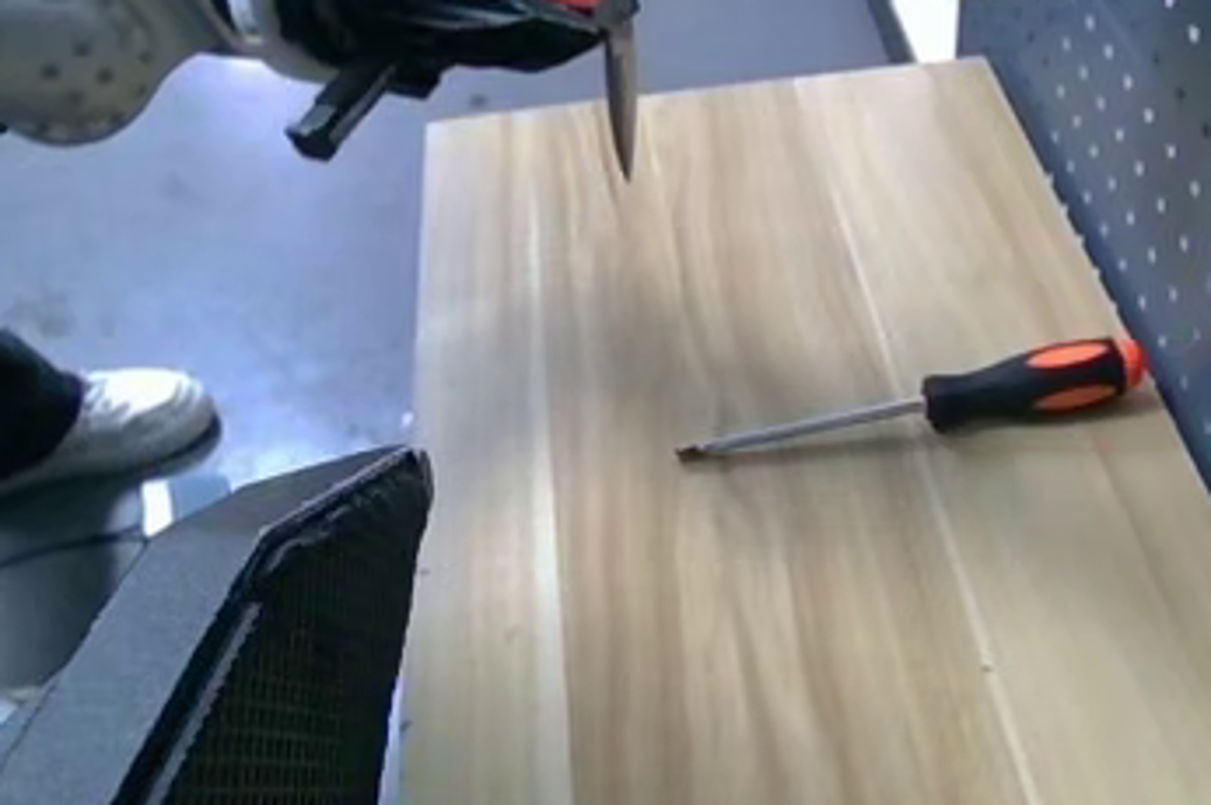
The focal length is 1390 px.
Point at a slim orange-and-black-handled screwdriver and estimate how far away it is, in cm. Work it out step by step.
Location: (1058, 379)
Edge pixels: (680, 456), (1144, 363)
Apparent span = sqrt((1144 - 680)**2 + (456 - 363)**2) = 473 px
Real span ~ 17.9 cm
Depth = focal length * real span / apparent span = 1390 * 17.9 / 473 = 52.6 cm
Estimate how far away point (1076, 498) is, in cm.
49.3
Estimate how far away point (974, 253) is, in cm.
59.1
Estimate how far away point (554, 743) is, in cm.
43.0
